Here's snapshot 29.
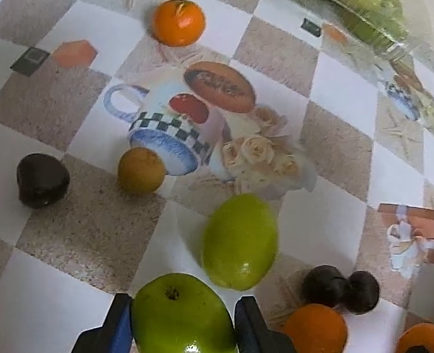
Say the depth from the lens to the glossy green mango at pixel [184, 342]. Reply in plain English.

The distance between the lens and the glossy green mango at pixel [184, 342] is 9.2 cm.

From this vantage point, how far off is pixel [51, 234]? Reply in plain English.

From the lens, pixel [51, 234] is about 15.7 cm away.

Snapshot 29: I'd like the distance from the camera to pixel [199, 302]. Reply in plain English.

By my estimate, pixel [199, 302] is 10.1 cm from the camera.

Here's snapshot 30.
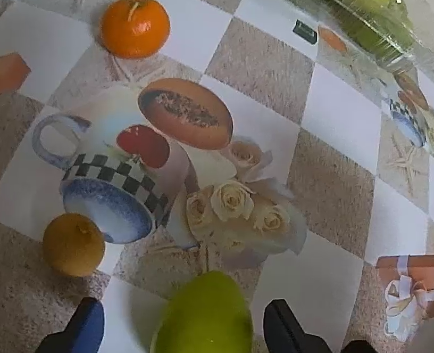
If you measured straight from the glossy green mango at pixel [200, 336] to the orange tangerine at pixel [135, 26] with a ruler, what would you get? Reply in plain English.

Measured point to point, the glossy green mango at pixel [200, 336] and the orange tangerine at pixel [135, 26] are 14.4 cm apart.

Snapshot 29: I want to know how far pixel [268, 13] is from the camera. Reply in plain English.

The distance between the camera and pixel [268, 13] comes out to 27.5 cm.

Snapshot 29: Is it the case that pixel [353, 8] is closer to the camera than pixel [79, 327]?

No.

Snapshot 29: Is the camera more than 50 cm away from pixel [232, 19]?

No.

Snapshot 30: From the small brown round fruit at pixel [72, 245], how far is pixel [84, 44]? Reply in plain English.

The vector from the small brown round fruit at pixel [72, 245] to pixel [84, 44] has a length of 11.8 cm.

